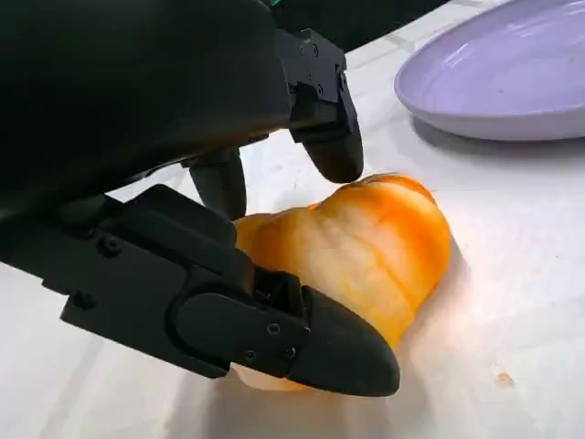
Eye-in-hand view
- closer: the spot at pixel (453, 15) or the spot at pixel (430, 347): spot at pixel (430, 347)
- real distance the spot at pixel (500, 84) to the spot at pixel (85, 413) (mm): 316
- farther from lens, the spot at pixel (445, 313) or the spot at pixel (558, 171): spot at pixel (558, 171)
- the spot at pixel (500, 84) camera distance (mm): 245
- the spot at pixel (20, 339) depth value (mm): 266
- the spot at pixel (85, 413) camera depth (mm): 174
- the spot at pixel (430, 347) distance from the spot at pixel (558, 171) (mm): 111
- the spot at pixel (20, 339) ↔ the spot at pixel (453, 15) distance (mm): 547
